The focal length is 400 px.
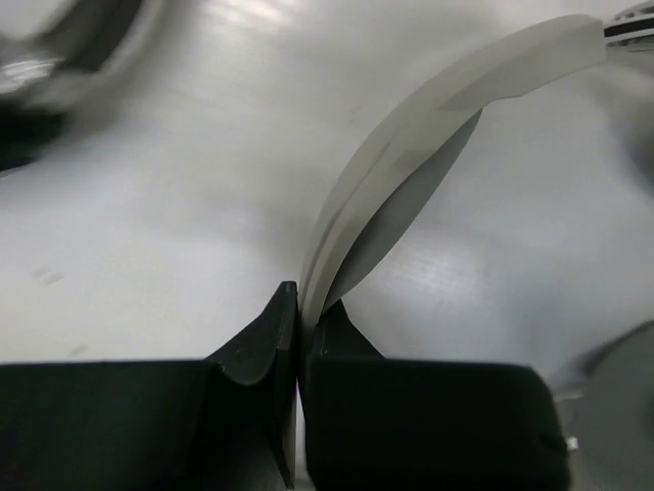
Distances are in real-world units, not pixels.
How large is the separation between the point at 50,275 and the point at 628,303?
0.835ft

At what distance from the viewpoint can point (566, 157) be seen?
15.0 centimetres

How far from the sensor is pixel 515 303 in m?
0.179

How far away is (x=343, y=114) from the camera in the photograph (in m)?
0.142

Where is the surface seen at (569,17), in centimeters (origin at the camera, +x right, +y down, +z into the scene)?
(7.9, -7.5, 12.9)

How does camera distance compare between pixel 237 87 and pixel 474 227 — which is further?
pixel 474 227

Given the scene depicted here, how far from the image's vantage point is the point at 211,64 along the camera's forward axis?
0.134 metres

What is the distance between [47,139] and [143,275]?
69 millimetres

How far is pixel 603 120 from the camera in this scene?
0.472 ft

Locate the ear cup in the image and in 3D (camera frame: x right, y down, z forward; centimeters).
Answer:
(625, 393), at (12.8, 6.2, 17.0)

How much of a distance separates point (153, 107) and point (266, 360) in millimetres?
104

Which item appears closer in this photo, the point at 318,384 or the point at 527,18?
the point at 318,384

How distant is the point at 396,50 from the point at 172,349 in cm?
15.7

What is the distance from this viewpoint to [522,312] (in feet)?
0.593

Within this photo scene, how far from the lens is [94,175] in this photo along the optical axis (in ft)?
0.491

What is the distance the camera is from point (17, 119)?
100mm

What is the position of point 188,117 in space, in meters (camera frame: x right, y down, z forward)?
(-0.049, -0.047, 0.141)

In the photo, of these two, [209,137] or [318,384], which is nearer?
[318,384]
